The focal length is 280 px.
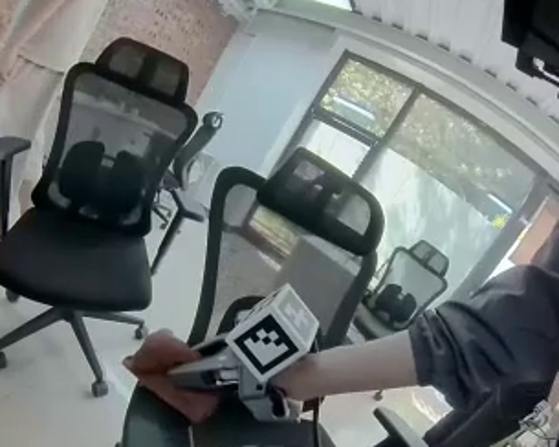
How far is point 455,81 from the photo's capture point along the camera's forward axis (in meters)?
2.608

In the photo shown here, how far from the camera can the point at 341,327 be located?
2.432ft

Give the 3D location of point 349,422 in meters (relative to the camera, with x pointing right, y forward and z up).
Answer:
(0.440, 1.325, -1.143)

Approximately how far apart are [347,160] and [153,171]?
2.631 m

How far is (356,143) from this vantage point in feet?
10.797

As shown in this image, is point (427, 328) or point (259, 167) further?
point (259, 167)

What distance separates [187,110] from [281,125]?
231.3 cm

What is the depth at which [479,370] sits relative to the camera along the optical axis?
0.787ft

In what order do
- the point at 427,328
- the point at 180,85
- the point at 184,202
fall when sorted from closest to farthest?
the point at 427,328, the point at 184,202, the point at 180,85

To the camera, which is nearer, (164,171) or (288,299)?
(288,299)

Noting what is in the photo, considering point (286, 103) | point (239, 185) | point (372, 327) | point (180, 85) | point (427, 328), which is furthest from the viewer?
point (286, 103)

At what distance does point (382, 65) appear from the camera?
3.170 m

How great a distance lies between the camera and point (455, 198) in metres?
2.838

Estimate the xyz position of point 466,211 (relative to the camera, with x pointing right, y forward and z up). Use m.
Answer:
(1.997, 2.783, 0.227)

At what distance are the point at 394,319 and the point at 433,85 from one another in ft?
8.343

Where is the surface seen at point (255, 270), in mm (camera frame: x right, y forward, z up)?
(-55, 640, -107)

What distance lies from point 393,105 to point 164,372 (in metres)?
3.562

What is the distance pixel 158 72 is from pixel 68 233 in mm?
682

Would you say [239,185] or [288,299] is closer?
[288,299]

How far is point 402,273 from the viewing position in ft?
7.009

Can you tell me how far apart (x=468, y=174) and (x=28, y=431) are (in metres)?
3.819

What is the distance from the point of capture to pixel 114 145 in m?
0.991

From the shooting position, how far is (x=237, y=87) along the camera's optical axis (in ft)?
11.588
